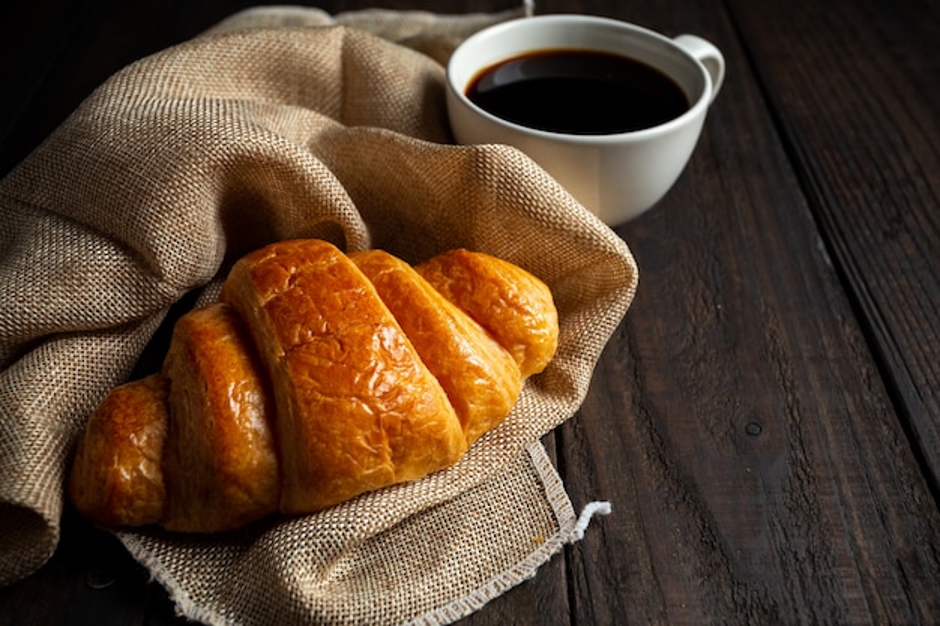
How far does the black coffee seen at <578, 92> extend at its longest (cm)? No need to be exact. Format: JSON Answer: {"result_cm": 8}
What's the z-distance of the croissant seen at <314, 385> from the camera (cm)? No need to be exact. Format: JSON Answer: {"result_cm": 44}
how big is the croissant seen at <314, 385> lengthwise
Give it in cm. No need to be exact. Format: JSON Answer: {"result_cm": 15}
Estimate the true distance between the cup handle seen at <705, 57> and the croissant seen at <314, 385>. Give it in cm. No need to be exact. Format: JSON Answer: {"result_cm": 23}
The croissant seen at <314, 385> — how wide is it in reality (cm)? No need to be exact. Format: JSON Answer: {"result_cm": 8}
what's the real distance the white ceramic cup seen at <592, 156> to the black coffee seen at <578, 92>
Give it in cm. No need to be exact. Format: JSON Answer: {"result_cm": 5}
